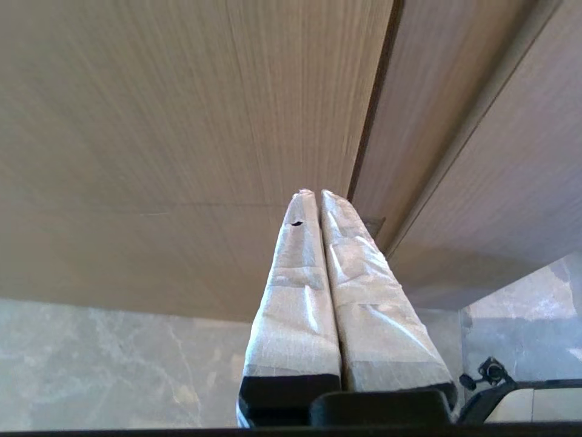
* **the spot at pixel x=71, y=371 depth (from camera):** 67.7 centimetres
* **excess range of the spot at pixel x=19, y=385 relative to the spot at pixel x=530, y=111:** 43.0 centimetres
* **lens-to-spot at pixel x=461, y=263 distance:** 48.4 centimetres
* **camera-to-spot at pixel x=458, y=306 distance:** 66.9 centimetres
* **camera distance difference the spot at pixel x=496, y=283 vs the spot at pixel x=548, y=416:** 12.4 centimetres
* **Euclidean the spot at pixel x=530, y=111–the spot at pixel x=496, y=283:** 37.0 centimetres
